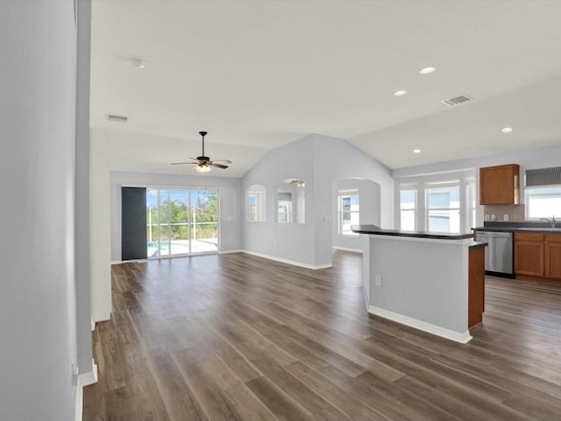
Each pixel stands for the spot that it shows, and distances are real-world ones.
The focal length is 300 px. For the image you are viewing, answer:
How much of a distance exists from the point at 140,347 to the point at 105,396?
0.79 metres

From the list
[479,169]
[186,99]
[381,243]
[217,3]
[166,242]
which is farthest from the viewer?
[166,242]

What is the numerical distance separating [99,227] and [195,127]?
3152 mm

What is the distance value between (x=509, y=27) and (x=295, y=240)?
546 cm

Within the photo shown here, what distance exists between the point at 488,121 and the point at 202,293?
234 inches

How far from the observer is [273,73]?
149 inches

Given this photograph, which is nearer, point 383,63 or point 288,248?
point 383,63

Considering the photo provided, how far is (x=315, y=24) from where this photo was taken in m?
2.79

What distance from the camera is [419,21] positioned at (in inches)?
108

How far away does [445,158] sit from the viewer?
7.41 meters

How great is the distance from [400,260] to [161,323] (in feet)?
9.68

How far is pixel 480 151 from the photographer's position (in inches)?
262

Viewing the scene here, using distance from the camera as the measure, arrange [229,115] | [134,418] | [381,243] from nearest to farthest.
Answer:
[134,418] < [381,243] < [229,115]

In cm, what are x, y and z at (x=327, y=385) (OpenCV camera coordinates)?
(36, 134, 228)

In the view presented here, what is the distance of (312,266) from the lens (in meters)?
6.73

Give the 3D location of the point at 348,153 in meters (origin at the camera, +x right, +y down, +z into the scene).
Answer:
(1.71, -1.43, 7.49)

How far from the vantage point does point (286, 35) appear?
2.95 meters

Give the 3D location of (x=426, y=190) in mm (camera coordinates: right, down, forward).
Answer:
(4078, -552, 8305)

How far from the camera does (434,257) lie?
322 centimetres

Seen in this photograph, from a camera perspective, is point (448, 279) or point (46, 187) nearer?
point (46, 187)

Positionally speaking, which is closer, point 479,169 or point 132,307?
point 132,307

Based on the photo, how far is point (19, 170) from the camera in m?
0.52

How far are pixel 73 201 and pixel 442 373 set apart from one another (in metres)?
3.08
